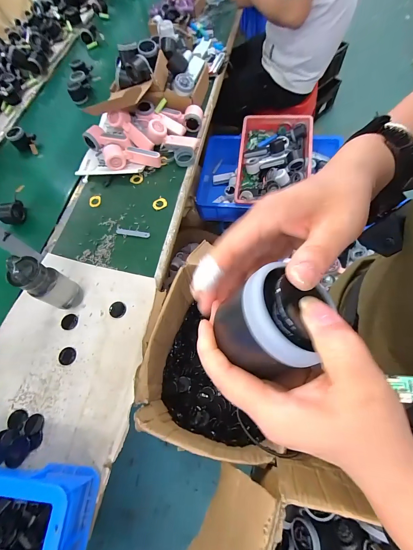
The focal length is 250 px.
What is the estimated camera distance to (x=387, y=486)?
0.409 feet

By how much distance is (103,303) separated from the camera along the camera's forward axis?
598 mm

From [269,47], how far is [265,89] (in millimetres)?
155

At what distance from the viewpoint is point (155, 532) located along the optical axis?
0.99m

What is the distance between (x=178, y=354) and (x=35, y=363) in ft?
1.15

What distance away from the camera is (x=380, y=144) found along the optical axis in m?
0.19

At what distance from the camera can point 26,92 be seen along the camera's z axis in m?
1.02

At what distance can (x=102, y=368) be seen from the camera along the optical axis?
54.0 cm

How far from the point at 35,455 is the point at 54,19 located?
65.40 inches

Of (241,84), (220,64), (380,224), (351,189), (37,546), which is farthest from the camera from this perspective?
(241,84)

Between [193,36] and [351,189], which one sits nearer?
[351,189]

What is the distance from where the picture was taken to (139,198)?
72.2 cm

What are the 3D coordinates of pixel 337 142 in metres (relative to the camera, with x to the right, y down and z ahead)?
(0.590, -0.594, 1.135)

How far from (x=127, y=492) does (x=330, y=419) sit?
4.028ft

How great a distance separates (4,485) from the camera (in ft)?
1.21

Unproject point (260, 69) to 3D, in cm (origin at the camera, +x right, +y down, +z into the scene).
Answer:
(24.4, -92.7, 114.0)

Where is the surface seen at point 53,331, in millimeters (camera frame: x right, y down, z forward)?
(-350, 129, 580)

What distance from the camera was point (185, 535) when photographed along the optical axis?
0.98 m

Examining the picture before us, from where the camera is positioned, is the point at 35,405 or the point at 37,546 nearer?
the point at 37,546

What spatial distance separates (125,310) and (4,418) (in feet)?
1.04

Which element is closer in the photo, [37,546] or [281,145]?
[37,546]

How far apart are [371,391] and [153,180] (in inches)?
29.69

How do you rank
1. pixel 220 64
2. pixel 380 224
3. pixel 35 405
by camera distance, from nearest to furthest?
1. pixel 380 224
2. pixel 35 405
3. pixel 220 64
